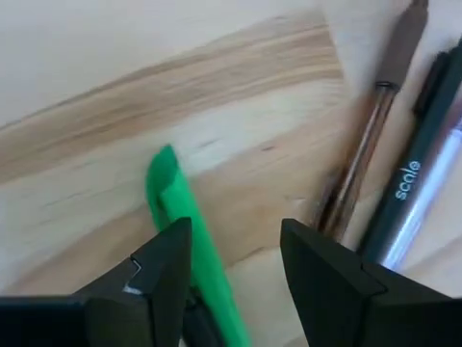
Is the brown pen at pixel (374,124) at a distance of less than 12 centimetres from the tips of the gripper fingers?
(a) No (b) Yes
(b)
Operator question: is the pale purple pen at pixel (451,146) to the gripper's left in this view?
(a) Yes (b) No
(b)
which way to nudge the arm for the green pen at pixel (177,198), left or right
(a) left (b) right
(a)
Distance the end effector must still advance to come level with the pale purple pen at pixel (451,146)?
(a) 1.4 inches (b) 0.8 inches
(a)
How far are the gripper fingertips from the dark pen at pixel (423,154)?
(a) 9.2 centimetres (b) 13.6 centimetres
(a)
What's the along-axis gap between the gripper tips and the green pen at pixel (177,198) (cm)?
0.9 centimetres
